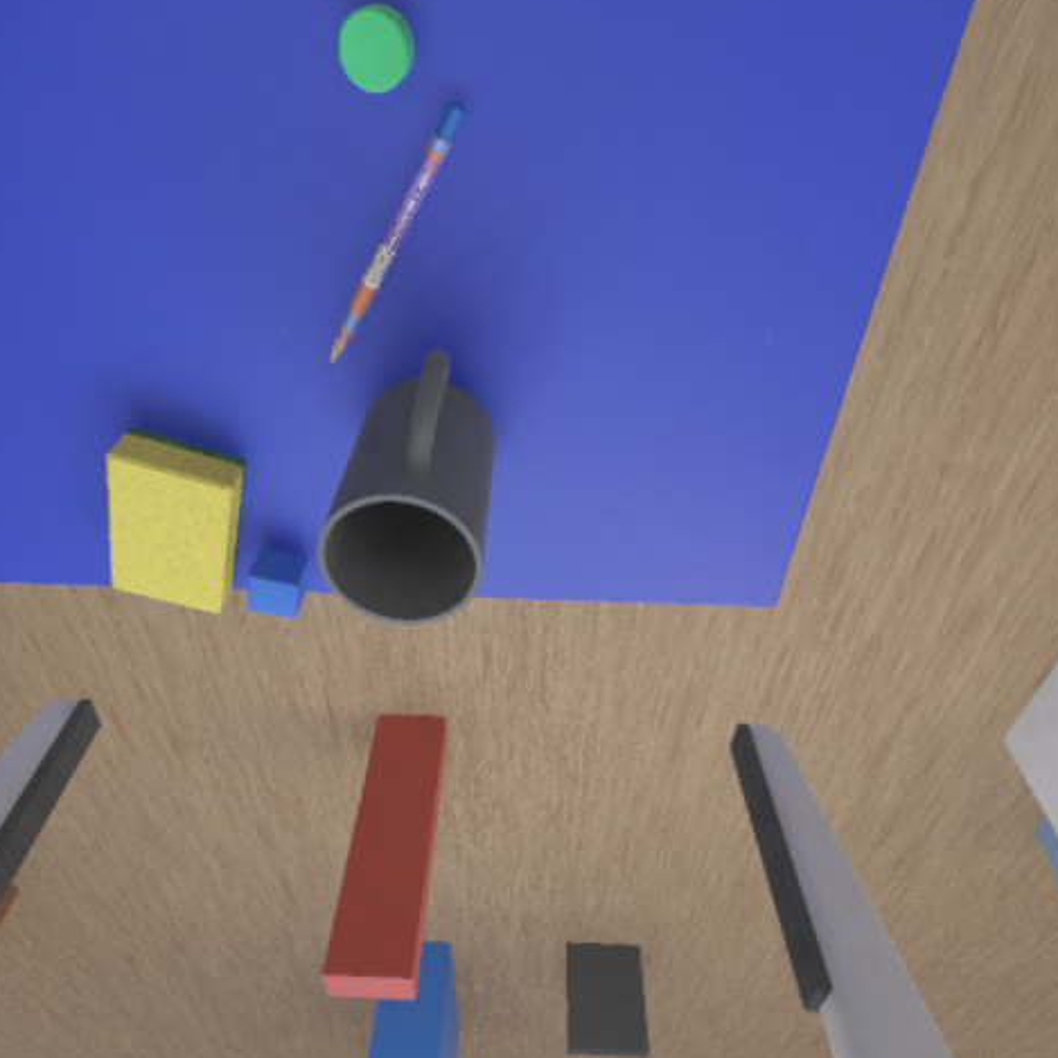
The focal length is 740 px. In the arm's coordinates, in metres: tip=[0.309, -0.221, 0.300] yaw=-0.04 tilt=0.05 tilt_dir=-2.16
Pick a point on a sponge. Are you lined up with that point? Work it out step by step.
Sponge: at (174, 519)
Going straight down, the gripper lands at: (504, 199)
Offset right in the picture ≈ -0.172 m
Offset up in the picture ≈ -0.161 m
Picture right, in the arm's axes = (cos(yaw), sin(yaw)) = (cos(-0.04), sin(-0.04)) = (0.999, -0.040)
Picture up, in the arm's axes = (-sin(yaw), cos(yaw)) = (0.040, 0.999)
Move = offset right × picture right + offset up × picture up = -0.172 × (0.999, -0.040) + (-0.161) × (0.040, 0.999) = (-0.178, -0.154) m
Target = tip + move = (0.309, -0.221) + (-0.178, -0.154) = (0.131, -0.375) m
Length of the move = √((-0.178)² + (-0.154)²) = 0.235 m
Lined up (within 0.02 m)? 0.235 ≥ 0.02, so no
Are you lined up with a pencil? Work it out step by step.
Pencil: at (400, 224)
Going straight down, the gripper lands at: (504, 199)
Offset right in the picture ≈ -0.045 m
Offset up in the picture ≈ -0.010 m
Picture right, in the arm's axes = (cos(yaw), sin(yaw)) = (cos(-0.04), sin(-0.04)) = (0.999, -0.040)
Picture up, in the arm's axes = (-sin(yaw), cos(yaw)) = (0.040, 0.999)
Move = offset right × picture right + offset up × picture up = -0.045 × (0.999, -0.040) + (-0.010) × (0.040, 0.999) = (-0.045, -0.008) m
Target = tip + move = (0.309, -0.221) + (-0.045, -0.008) = (0.264, -0.229) m
Length of the move = √((-0.045)² + (-0.008)²) = 0.046 m
Lined up (within 0.02 m)? 0.046 ≥ 0.02, so no
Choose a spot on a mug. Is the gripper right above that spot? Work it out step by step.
Mug: at (409, 540)
Going straight down, the gripper lands at: (504, 199)
Offset right in the picture ≈ -0.041 m
Offset up in the picture ≈ -0.153 m
Picture right, in the arm's axes = (cos(yaw), sin(yaw)) = (cos(-0.04), sin(-0.04)) = (0.999, -0.040)
Picture up, in the arm's axes = (-sin(yaw), cos(yaw)) = (0.040, 0.999)
Move = offset right × picture right + offset up × picture up = -0.041 × (0.999, -0.040) + (-0.153) × (0.040, 0.999) = (-0.047, -0.151) m
Target = tip + move = (0.309, -0.221) + (-0.047, -0.151) = (0.262, -0.372) m
Length of the move = √((-0.047)² + (-0.151)²) = 0.158 m
Lined up (within 0.02 m)? 0.158 ≥ 0.02, so no
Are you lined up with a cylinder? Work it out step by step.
Cylinder: at (375, 48)
Going straight down, the gripper lands at: (504, 199)
Offset right in the picture ≈ -0.048 m
Offset up in the picture ≈ 0.053 m
Picture right, in the arm's axes = (cos(yaw), sin(yaw)) = (cos(-0.04), sin(-0.04)) = (0.999, -0.040)
Picture up, in the arm's axes = (-sin(yaw), cos(yaw)) = (0.040, 0.999)
Move = offset right × picture right + offset up × picture up = -0.048 × (0.999, -0.040) + 0.053 × (0.040, 0.999) = (-0.046, 0.055) m
Target = tip + move = (0.309, -0.221) + (-0.046, 0.055) = (0.263, -0.166) m
Length of the move = √((-0.046)² + 0.055²) = 0.072 m
Lined up (within 0.02 m)? 0.072 ≥ 0.02, so no
